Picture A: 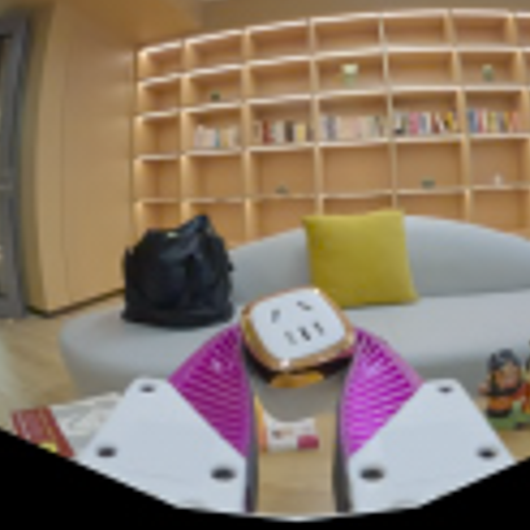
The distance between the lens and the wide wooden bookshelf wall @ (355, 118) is 2.68 meters.
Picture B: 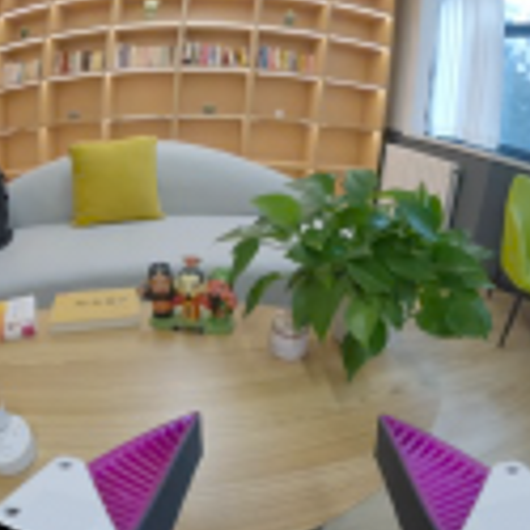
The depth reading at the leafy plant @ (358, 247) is 0.53 meters.
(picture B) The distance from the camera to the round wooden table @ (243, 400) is 0.56 meters.
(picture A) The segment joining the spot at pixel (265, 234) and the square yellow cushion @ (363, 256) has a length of 1.75 meters.
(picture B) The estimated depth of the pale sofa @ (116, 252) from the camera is 1.19 meters.
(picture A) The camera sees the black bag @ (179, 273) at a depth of 1.14 meters.
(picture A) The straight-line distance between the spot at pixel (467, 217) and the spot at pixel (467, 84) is 1.02 meters.
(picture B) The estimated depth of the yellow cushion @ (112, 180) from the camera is 1.44 meters.
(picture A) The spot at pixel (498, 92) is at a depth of 2.28 meters.
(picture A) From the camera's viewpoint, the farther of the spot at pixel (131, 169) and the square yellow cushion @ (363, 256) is the spot at pixel (131, 169).
